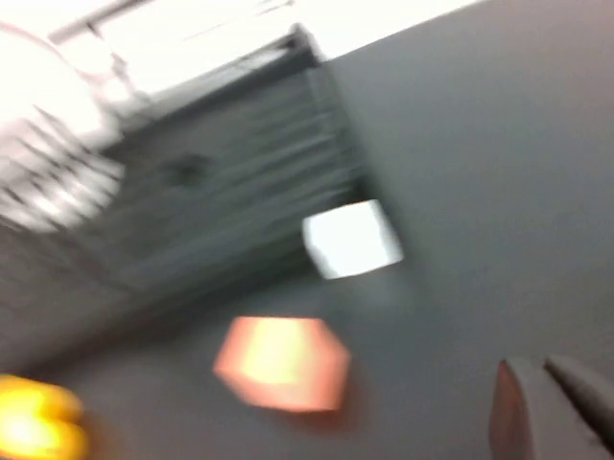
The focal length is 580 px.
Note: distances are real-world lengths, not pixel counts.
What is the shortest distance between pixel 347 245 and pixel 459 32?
0.993ft

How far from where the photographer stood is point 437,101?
1.630ft

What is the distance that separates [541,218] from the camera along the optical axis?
1.179 ft

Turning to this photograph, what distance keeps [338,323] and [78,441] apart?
0.640 ft

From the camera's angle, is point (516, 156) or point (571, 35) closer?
point (516, 156)

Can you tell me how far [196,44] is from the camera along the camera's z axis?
2.344 ft

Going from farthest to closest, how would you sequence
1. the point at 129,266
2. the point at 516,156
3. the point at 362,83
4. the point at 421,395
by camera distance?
1. the point at 362,83
2. the point at 129,266
3. the point at 516,156
4. the point at 421,395

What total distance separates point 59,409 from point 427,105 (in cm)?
37.0

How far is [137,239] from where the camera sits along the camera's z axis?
512 millimetres

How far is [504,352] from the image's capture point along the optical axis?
1.002 feet

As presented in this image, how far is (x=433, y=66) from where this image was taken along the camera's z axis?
0.540 m

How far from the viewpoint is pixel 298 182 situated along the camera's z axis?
483 millimetres

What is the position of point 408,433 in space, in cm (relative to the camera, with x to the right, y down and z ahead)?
(5.2, 9.7, 29.8)

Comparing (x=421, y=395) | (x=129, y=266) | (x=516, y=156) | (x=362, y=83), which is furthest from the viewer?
(x=362, y=83)

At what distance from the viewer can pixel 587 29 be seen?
492mm

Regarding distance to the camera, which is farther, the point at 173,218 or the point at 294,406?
the point at 173,218

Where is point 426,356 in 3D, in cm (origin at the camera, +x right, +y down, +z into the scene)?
(6.7, 6.3, 32.3)

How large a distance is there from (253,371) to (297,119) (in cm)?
30.6

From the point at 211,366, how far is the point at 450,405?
16.5cm

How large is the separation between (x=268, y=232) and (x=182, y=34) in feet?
1.224

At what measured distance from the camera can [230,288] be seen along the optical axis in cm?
43.3

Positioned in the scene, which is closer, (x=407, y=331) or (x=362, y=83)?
(x=407, y=331)

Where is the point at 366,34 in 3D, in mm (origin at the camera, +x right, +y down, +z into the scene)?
(69, -235, 657)
